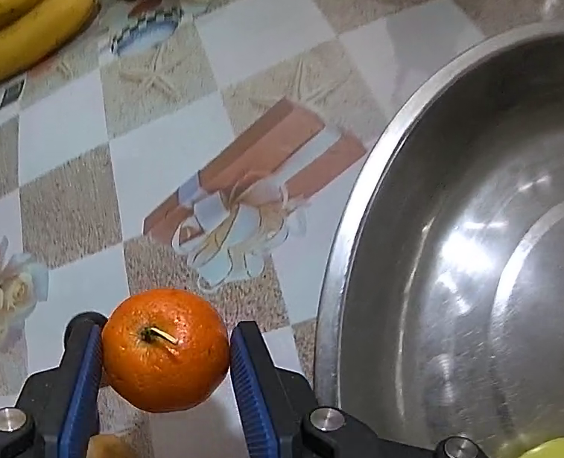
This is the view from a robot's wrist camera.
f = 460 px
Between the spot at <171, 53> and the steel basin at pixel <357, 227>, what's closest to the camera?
the steel basin at pixel <357, 227>

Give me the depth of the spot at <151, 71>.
roughly 24.0 cm

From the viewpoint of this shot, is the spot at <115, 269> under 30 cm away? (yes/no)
yes

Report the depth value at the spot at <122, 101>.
roughly 23.7 cm

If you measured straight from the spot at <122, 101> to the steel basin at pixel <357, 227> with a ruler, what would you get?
roughly 16.2 cm

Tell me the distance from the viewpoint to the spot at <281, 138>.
roughly 20.1 cm

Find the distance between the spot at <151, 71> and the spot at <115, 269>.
roughly 11.7 cm

